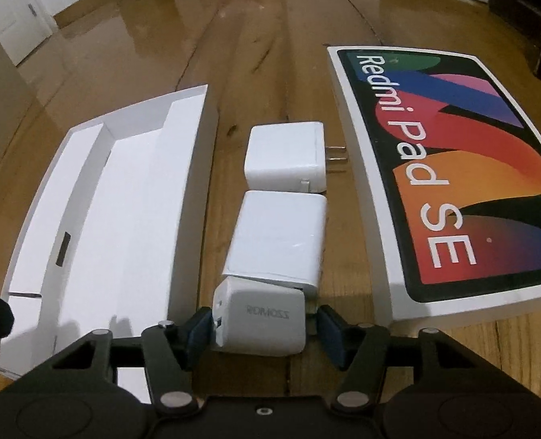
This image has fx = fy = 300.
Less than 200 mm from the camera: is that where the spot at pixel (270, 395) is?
Yes.
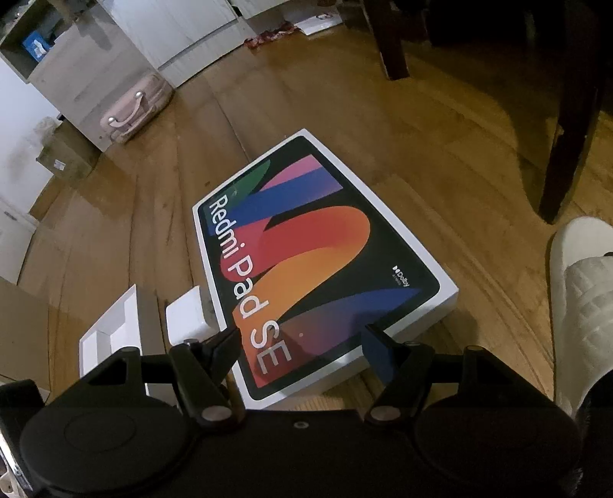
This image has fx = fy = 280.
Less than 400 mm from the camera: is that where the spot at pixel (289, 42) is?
No.
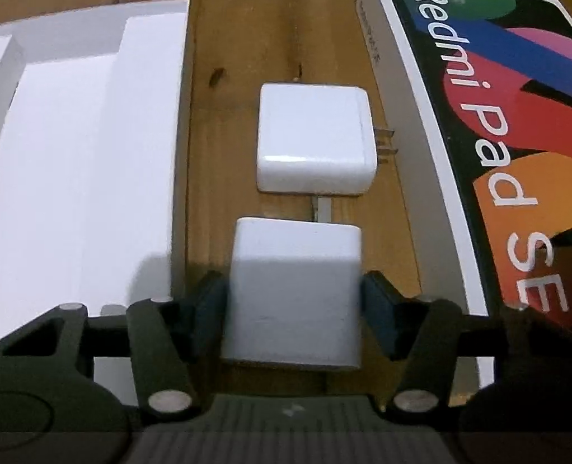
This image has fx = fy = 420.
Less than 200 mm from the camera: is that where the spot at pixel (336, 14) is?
No.
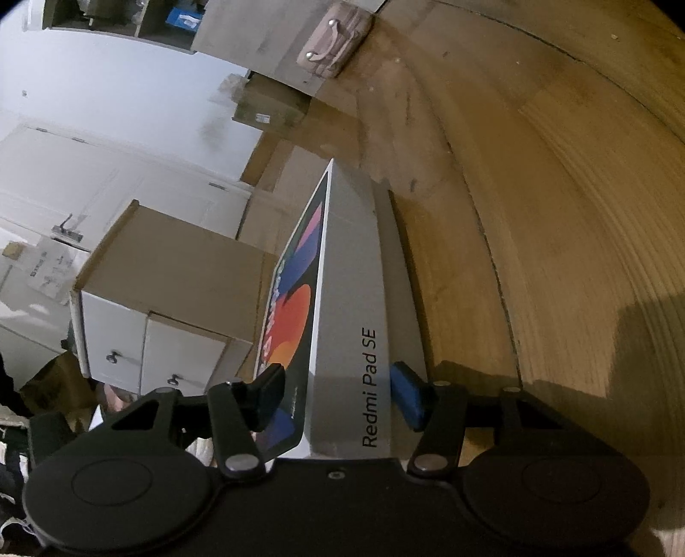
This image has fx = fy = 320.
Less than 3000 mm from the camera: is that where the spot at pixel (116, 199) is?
Yes.
